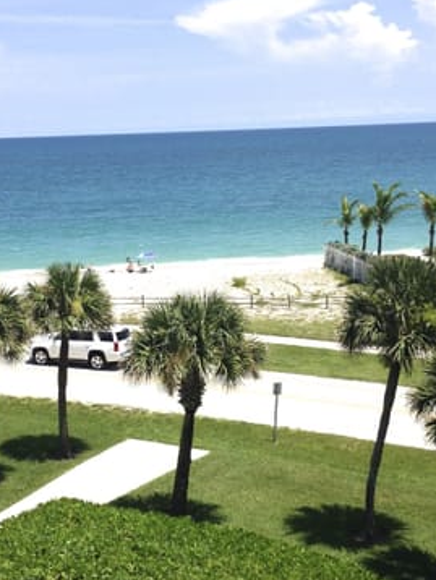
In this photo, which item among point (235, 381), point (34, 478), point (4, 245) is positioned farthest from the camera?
point (4, 245)

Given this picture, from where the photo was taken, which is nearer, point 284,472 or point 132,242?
point 284,472

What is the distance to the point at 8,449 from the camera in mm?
22541

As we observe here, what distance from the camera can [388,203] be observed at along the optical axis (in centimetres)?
5111

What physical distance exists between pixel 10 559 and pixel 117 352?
1726 cm

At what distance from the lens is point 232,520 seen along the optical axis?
18.2m

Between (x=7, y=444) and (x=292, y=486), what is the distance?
333 inches

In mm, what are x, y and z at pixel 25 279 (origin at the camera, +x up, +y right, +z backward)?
(689, -12632, -51941)

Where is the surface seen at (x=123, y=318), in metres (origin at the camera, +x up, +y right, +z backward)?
(-1.42, -4.68, -39.66)

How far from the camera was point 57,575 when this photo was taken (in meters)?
12.7

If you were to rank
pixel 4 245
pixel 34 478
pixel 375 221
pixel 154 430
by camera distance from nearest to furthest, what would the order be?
pixel 34 478 < pixel 154 430 < pixel 375 221 < pixel 4 245

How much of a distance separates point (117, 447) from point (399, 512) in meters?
8.06

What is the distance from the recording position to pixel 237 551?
1430 cm

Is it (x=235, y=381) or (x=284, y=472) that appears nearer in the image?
(x=235, y=381)

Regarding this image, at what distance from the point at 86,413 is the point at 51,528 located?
1084 centimetres

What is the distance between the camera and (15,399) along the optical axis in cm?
2698

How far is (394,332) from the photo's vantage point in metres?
17.3

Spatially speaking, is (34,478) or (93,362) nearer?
(34,478)

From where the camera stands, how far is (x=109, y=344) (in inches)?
1205

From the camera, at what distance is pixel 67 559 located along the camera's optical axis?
13304 mm

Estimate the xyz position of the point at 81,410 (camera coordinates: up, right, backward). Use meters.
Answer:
(-3.94, -4.44, -25.82)

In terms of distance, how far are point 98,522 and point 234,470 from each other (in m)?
6.58

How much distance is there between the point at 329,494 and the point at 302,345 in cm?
1449
